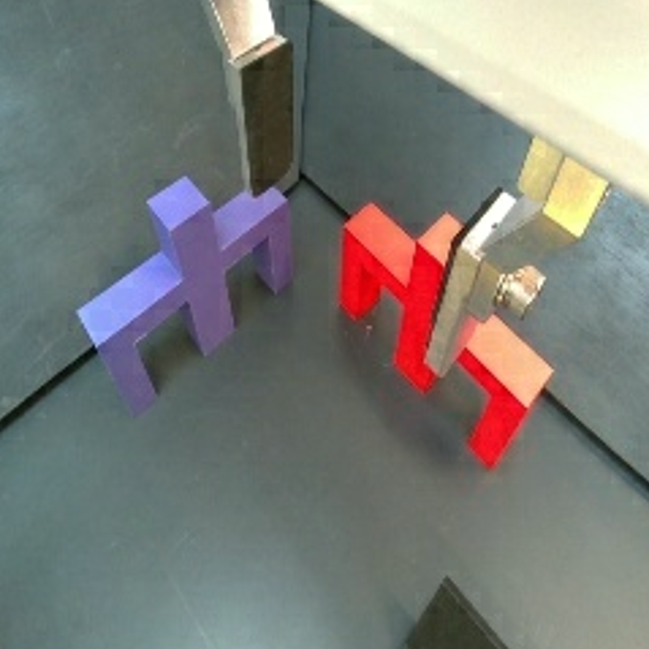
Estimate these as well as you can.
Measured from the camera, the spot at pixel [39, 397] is 12.6 inches away.
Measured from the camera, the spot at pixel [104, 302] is 11.0 inches away.
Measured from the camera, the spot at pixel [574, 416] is 12.4 inches away.
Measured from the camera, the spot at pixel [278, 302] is 14.5 inches away.
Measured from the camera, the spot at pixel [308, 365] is 13.3 inches away.
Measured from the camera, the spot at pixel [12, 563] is 10.4 inches away.
